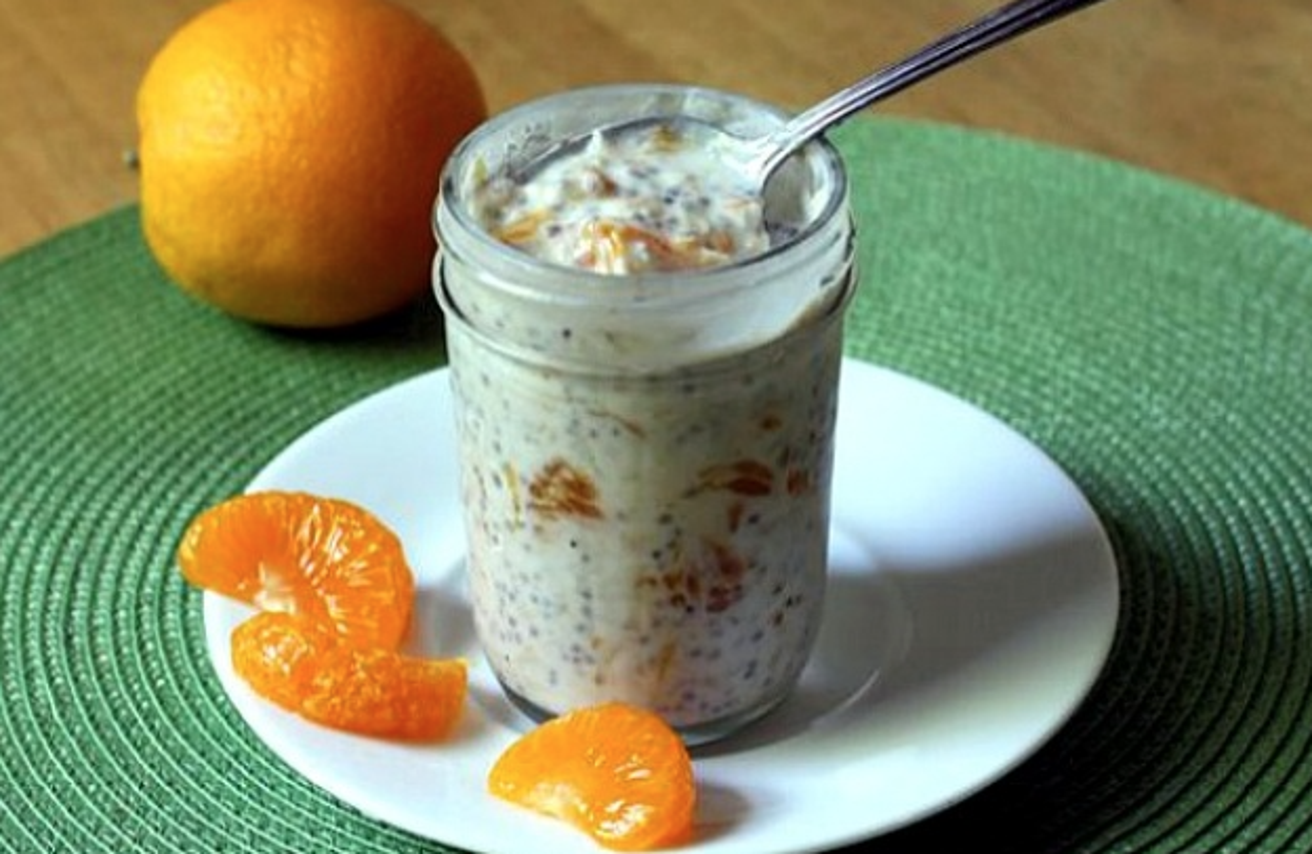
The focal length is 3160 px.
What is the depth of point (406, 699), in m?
0.57
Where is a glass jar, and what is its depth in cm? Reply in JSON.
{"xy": [648, 440], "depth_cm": 54.5}
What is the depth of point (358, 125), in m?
0.69
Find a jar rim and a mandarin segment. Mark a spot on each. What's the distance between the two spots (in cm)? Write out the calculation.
Jar rim: at (646, 280), depth ≈ 52.4 cm
Mandarin segment: at (347, 680), depth ≈ 56.7 cm
Gap across the image ≈ 8.8 cm
Depth gap = 56.7 - 52.4 = 4.3 cm
Straight-line distance = √(gap across the image² + depth gap²) = √(8.8² + 4.3²) = 9.8 cm
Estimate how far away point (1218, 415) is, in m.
0.69
